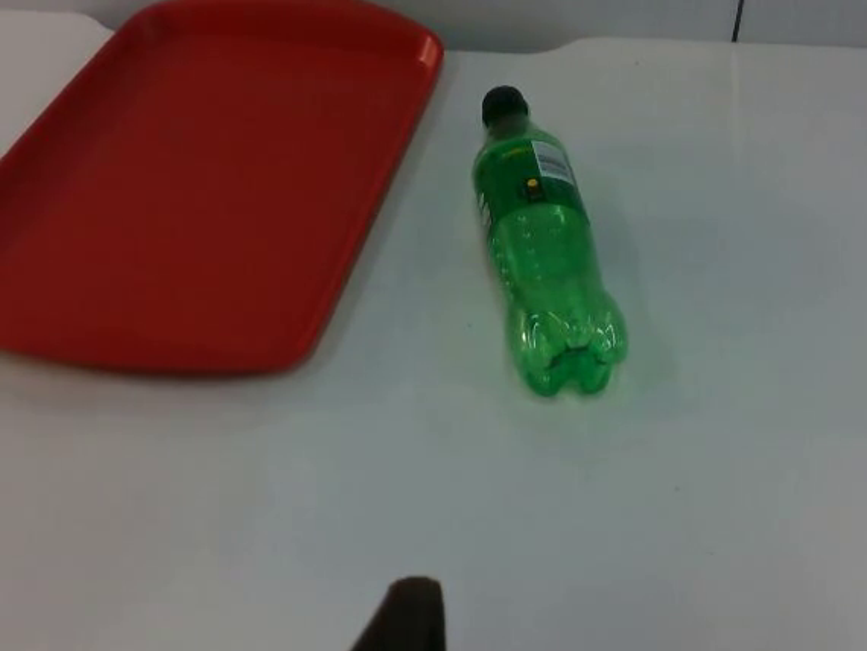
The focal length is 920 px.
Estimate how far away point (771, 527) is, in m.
0.44
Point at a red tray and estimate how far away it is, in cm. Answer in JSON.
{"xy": [190, 196], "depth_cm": 60.5}
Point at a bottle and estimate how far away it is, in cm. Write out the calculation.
Position in the image: (566, 326)
Edge pixels: (492, 258), (588, 225)
Apparent size = sqrt((588 - 492)^2 + (258 - 225)^2) = 102 px
Actual size ≈ 5.6 cm
Distance = focal length * actual size / apparent size = 920 * 5.6 / 102 = 50.5 cm
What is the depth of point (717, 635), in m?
0.41
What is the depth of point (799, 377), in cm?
49.9
